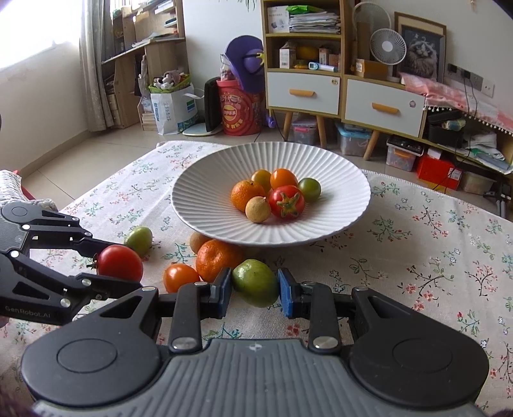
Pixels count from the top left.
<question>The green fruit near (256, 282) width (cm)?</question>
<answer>3.0 centimeters</answer>
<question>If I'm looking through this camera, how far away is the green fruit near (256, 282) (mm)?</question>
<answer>128 millimeters</answer>
